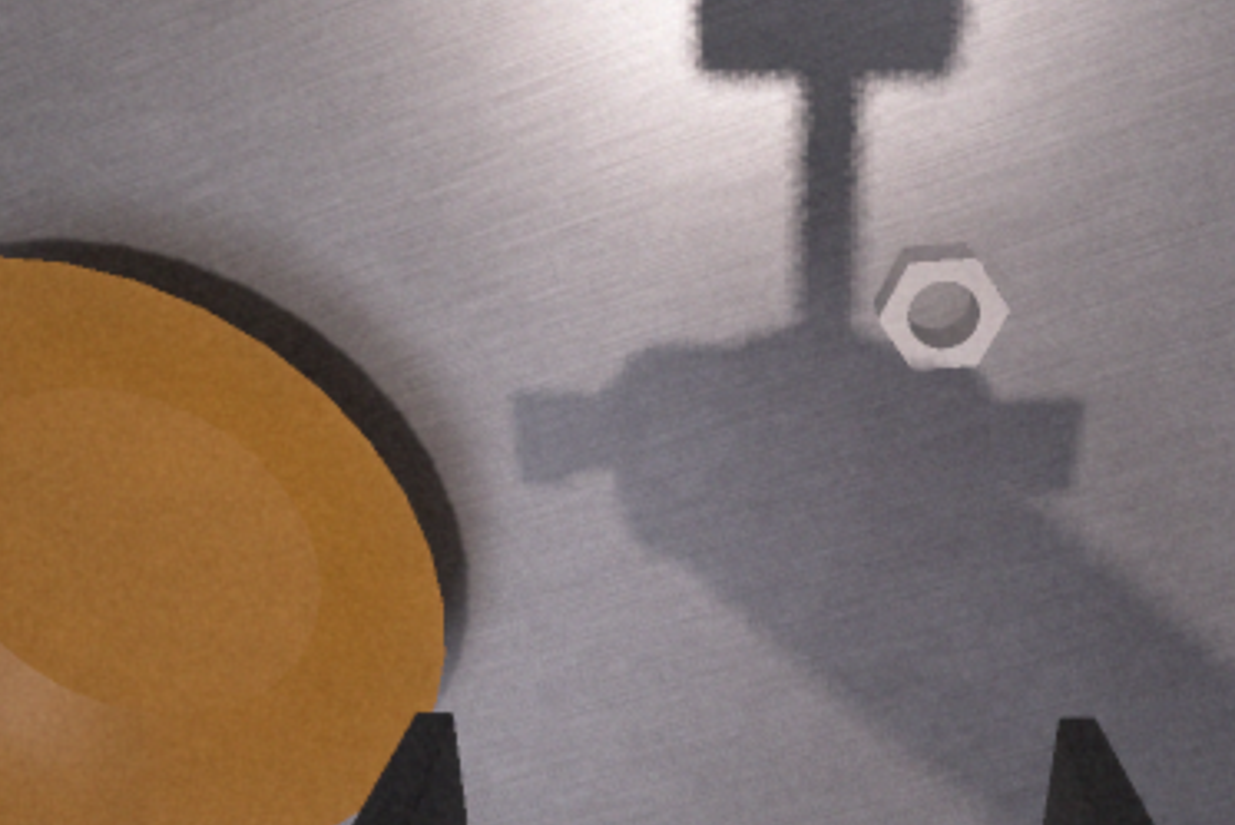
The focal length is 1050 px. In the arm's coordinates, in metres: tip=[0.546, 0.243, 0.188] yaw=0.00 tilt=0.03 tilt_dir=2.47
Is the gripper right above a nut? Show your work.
Nut: at (955, 336)
Where the gripper would land: (770, 377)
Gap right in the picture ≈ 0.043 m
Gap up in the picture ≈ 0.014 m
Picture right, in the arm's axes = (cos(yaw), sin(yaw)) = (cos(0.00), sin(0.00)) = (1.000, 0.000)
Picture up, in the arm's axes = (-sin(yaw), cos(yaw)) = (0.000, 1.000)
Move = gap right × picture right + gap up × picture up = 0.043 × (1.000, 0.000) + 0.014 × (0.000, 1.000) = (0.043, 0.014) m
Target = tip + move = (0.546, 0.243) + (0.043, 0.014) = (0.589, 0.257) m
Length of the move = √(0.043² + 0.014²) = 0.045 m
Lined up (within 0.02 m)? 0.045 ≥ 0.02, so no
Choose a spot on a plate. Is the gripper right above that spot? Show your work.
Plate: at (81, 561)
Where the gripper would land: (770, 377)
Gap right in the picture ≈ -0.183 m
Gap up in the picture ≈ -0.054 m
Picture right, in the arm's axes = (cos(yaw), sin(yaw)) = (cos(0.00), sin(0.00)) = (1.000, 0.000)
Picture up, in the arm's axes = (-sin(yaw), cos(yaw)) = (0.000, 1.000)
Move = gap right × picture right + gap up × picture up = -0.183 × (1.000, 0.000) + (-0.054) × (0.000, 1.000) = (-0.183, -0.054) m
Target = tip + move = (0.546, 0.243) + (-0.183, -0.054) = (0.363, 0.189) m
Length of the move = √((-0.183)² + (-0.054)²) = 0.191 m
Lined up (within 0.02 m)? 0.191 ≥ 0.02, so no
